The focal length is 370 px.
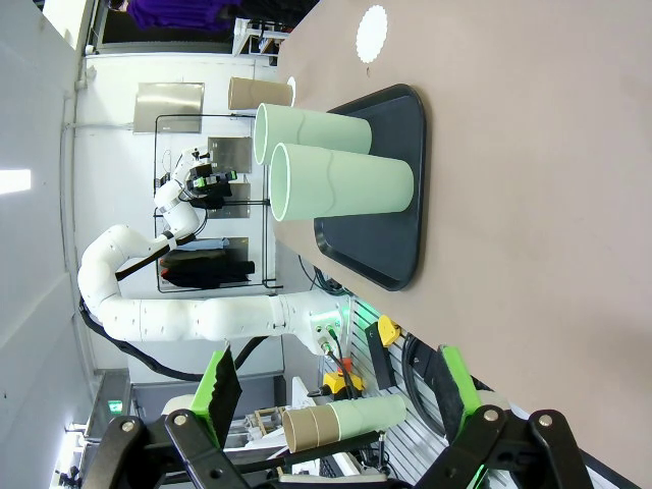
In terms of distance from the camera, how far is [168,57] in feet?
11.81

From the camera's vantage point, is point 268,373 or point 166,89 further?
point 268,373

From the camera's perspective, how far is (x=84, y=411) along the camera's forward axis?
3.34m

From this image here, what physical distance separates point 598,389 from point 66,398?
4240 millimetres

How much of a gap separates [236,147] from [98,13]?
263.4 cm

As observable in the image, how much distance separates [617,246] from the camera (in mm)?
203

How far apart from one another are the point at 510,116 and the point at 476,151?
5.4 centimetres

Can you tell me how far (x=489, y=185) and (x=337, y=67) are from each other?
0.43 meters

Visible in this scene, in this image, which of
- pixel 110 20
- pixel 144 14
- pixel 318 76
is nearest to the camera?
pixel 318 76

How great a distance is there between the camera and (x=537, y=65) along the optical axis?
24.9cm

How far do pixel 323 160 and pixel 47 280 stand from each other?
3.68m

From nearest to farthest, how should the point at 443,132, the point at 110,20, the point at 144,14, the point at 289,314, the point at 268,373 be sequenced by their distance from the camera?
the point at 443,132
the point at 289,314
the point at 144,14
the point at 110,20
the point at 268,373

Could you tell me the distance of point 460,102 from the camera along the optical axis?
0.34 metres

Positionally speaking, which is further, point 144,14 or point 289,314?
point 144,14

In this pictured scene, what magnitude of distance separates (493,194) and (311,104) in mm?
552

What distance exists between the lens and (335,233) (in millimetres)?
653

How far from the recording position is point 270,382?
194.41 inches

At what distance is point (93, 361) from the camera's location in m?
3.69

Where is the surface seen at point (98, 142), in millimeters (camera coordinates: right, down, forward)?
(-2606, -1248, 3442)

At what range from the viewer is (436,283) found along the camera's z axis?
1.326ft

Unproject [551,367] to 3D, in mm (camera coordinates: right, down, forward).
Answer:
(182, 94, 257)

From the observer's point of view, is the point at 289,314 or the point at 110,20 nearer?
the point at 289,314

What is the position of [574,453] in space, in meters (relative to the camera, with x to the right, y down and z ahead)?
(0.068, 0.056, 0.076)
